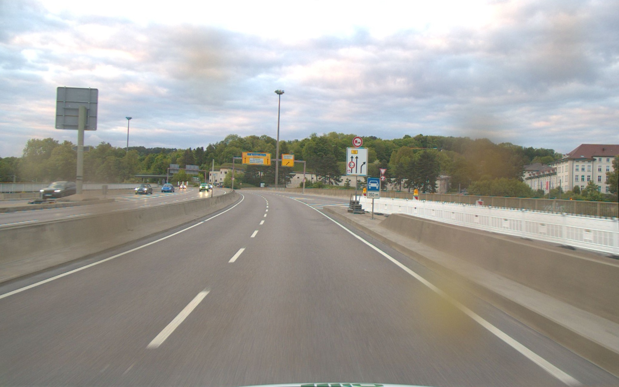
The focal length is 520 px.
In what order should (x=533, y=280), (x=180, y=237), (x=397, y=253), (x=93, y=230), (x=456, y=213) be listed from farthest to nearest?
(x=456, y=213)
(x=180, y=237)
(x=93, y=230)
(x=397, y=253)
(x=533, y=280)

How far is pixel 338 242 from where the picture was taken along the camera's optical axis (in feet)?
52.4

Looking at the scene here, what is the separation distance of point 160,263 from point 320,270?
3.49 metres

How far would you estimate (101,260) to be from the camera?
37.7 ft

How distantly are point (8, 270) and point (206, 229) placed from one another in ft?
38.3

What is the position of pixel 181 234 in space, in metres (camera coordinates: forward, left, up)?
(18.23, 4.66, -1.49)

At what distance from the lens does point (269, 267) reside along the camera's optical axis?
10.7 m

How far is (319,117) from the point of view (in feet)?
99.8

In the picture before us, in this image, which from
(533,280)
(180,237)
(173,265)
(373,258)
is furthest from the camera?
(180,237)

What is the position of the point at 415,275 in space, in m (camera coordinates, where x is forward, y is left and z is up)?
(9.67, -1.88, -1.50)

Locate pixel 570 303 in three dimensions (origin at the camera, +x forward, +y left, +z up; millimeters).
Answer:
(6393, -3137, -1322)

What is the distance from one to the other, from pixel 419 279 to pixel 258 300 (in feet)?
10.4

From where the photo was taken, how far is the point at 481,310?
22.7 feet

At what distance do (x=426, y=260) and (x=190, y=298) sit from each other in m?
5.66

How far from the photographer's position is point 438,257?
10726mm

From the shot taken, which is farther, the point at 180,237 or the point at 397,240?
the point at 180,237

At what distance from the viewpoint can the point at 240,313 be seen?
6657 millimetres

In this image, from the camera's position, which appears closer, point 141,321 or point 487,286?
point 141,321

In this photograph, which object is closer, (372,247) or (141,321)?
(141,321)

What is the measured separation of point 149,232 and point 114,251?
4.35 metres

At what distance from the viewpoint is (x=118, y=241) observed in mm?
14464

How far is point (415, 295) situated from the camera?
25.8 feet

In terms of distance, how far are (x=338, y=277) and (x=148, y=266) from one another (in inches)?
158
